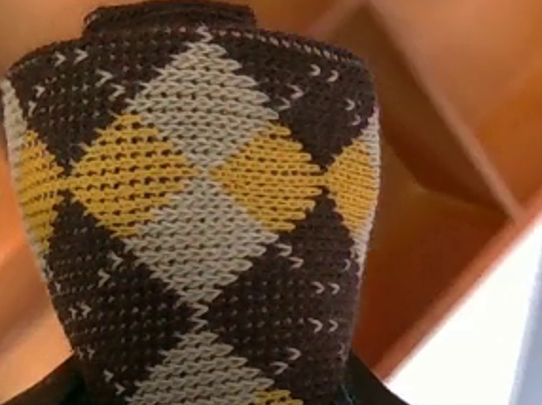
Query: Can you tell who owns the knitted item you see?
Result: Can't tell from the photo
Query: Please report the distance between the lens and the spot at pixel (313,349). I need it in cm.
Result: roughly 9.6 cm
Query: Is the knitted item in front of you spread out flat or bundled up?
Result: Bundled up
Query: Depth reading at the rolled checkered sock near (196,233) in cm?
Result: roughly 9.1 cm
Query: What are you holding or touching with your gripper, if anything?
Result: I appear to be holding a patterned knitted item, with the gripper's dark tips at the bottom of the view.
Query: Guess how far the spot at pixel (487,6) is from the lens. I need it in cm.
Result: roughly 24.8 cm
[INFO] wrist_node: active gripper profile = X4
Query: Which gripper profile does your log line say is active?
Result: The log line says the active gripper profile is X4.
